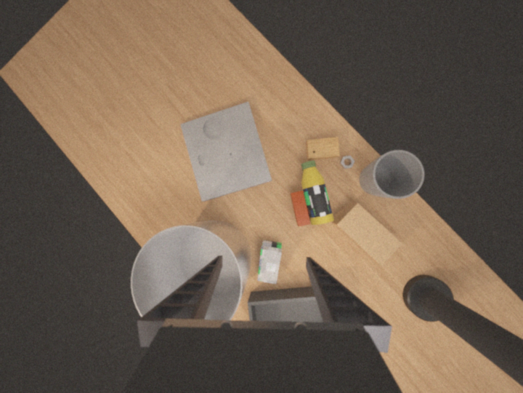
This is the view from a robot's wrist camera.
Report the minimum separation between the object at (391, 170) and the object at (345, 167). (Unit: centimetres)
2.3
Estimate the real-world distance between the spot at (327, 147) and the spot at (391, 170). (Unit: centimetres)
14.2
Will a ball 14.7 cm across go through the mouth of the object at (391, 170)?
no
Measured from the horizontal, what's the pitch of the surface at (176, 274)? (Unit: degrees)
86
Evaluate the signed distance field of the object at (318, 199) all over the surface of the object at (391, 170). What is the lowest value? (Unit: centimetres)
7.4
